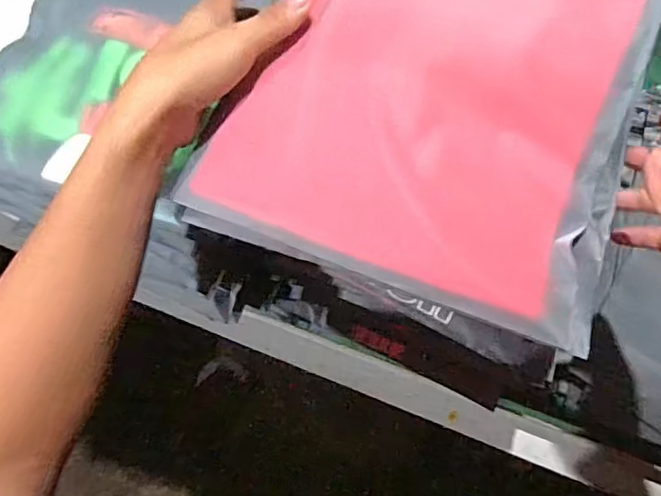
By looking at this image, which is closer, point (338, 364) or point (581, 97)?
point (581, 97)

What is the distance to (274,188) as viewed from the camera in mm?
339

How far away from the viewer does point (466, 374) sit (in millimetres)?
558

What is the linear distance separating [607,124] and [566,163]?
0.039 metres

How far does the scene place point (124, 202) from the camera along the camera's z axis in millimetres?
347

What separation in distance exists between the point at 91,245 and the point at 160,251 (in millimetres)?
140

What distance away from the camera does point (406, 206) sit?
0.318 metres

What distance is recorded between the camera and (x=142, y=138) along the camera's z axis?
1.095 ft

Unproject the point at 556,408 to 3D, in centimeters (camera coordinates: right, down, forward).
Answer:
(24.1, 16.8, 59.2)

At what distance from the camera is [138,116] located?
327 mm

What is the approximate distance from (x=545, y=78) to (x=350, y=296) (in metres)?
0.248

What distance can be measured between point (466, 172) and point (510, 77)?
6.5 cm

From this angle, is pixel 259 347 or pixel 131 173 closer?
pixel 131 173

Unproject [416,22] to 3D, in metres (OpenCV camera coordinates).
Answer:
(0.054, -0.141, 0.331)

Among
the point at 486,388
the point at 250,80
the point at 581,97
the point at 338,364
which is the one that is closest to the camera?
the point at 581,97

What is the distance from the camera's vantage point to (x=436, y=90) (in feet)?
1.056

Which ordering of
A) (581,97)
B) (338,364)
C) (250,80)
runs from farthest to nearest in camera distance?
1. (338,364)
2. (250,80)
3. (581,97)

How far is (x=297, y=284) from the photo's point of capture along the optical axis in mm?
593

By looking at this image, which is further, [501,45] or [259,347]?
[259,347]

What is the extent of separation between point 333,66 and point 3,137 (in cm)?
29.6

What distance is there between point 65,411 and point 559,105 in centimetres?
34.5

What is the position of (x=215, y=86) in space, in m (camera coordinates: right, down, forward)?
(-0.070, -0.101, 0.340)

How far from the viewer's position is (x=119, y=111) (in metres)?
0.329
